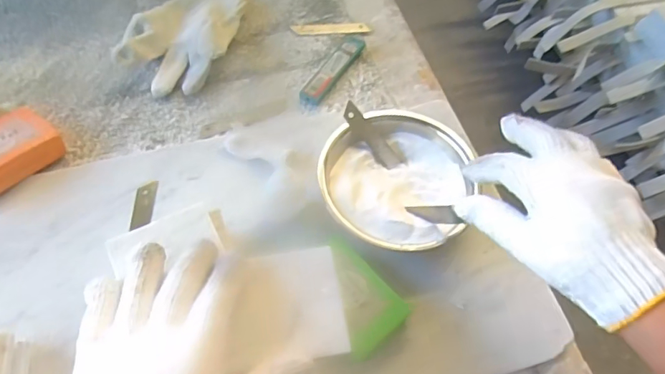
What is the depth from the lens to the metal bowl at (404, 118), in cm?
48.1
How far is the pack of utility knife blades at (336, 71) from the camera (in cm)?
58.2
